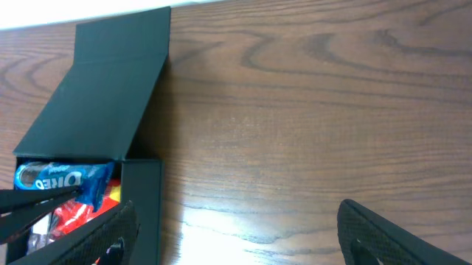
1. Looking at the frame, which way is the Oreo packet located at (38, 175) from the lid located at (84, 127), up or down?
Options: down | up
down
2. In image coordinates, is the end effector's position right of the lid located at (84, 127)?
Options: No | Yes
Yes
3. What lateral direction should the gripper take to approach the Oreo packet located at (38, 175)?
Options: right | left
left
